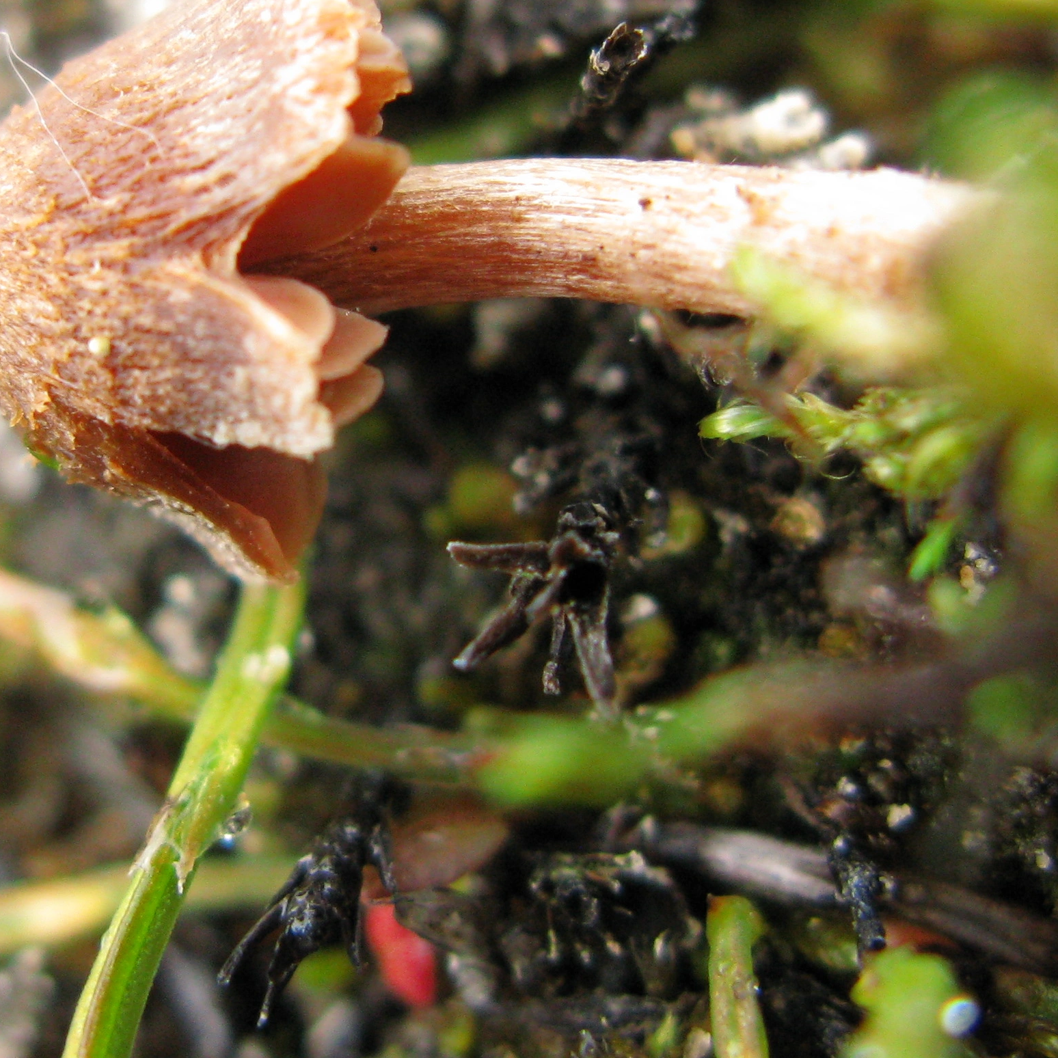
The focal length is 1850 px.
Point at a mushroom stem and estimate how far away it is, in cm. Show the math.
Pixel: (630, 235)
Edge pixels: (264, 268), (964, 213)
Size in the image = √((964 − 264)² + (268 − 213)²) = 702 px
Actual size ≈ 1.4 cm
Distance = focal length × actual size ÷ size in the image = 1850 × 1.4 ÷ 702 = 3.7 cm
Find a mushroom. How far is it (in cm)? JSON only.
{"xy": [299, 232], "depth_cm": 3.8}
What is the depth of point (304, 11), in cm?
3.6
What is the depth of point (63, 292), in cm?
3.6
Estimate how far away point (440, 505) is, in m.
0.046
